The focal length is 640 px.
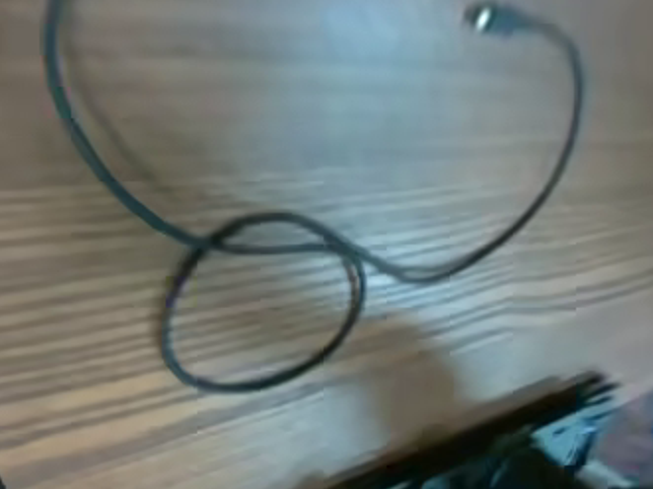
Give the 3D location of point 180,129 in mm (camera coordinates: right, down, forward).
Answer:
(-58, -46, 259)

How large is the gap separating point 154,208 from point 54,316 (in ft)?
0.199

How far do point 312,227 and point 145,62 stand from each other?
0.114 metres

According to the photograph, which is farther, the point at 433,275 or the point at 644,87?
the point at 644,87

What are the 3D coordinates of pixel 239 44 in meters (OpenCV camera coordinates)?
(-0.035, -0.079, 0.259)

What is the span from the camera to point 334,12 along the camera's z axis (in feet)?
0.908

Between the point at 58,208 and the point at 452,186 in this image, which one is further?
the point at 452,186

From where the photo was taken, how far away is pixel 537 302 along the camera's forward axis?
46.3 centimetres

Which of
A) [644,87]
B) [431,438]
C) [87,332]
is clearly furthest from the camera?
[431,438]

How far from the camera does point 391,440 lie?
432mm

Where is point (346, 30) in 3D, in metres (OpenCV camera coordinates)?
(0.008, -0.092, 0.283)

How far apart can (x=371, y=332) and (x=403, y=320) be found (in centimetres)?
2.4

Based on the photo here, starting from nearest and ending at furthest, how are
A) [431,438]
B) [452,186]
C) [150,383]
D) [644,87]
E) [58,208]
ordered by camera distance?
[58,208] < [150,383] < [452,186] < [644,87] < [431,438]

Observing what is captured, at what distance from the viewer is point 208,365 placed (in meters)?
0.315

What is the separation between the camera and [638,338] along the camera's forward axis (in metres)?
0.587

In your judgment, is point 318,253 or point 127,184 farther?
point 318,253

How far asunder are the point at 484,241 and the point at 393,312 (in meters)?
0.074

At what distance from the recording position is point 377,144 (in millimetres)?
320

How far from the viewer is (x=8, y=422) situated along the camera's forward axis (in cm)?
26.7

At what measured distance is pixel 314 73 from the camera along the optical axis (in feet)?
0.929

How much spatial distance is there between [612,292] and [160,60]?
1.373 ft

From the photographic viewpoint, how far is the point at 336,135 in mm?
303

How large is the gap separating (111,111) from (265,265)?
104 mm
